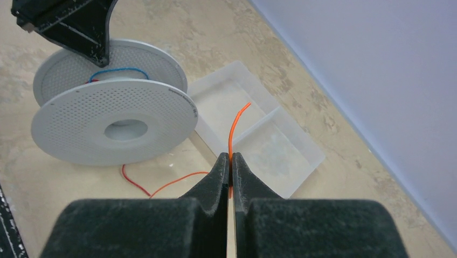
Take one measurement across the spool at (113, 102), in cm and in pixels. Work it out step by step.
Physical span ≈ 18.6 cm
Edge pixels: (33, 118), (186, 88)
Span in the image = √((186 - 33)² + (118 - 88)²) = 156 px
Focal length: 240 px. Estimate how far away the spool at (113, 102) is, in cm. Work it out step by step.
Distance from the camera = focal length × physical span / span in the image = 240 × 18.6 / 156 = 28.6 cm
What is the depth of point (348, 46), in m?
0.597
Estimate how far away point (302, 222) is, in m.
0.032
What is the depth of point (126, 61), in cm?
28.8
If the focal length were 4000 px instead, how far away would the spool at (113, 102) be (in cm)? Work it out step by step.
Distance from the camera = focal length × physical span / span in the image = 4000 × 18.6 / 156 = 476.9 cm
